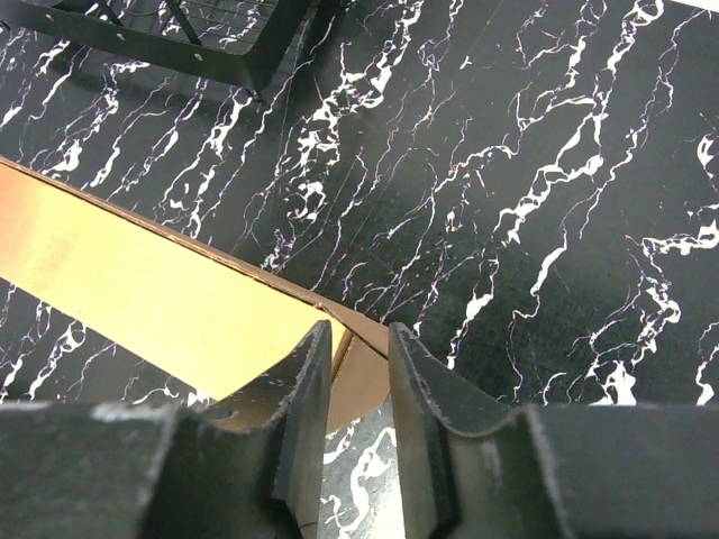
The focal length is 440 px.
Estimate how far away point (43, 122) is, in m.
0.53
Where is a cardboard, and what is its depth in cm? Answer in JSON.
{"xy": [200, 313], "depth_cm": 21.5}
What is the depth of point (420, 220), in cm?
40.2
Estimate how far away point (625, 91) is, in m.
0.39
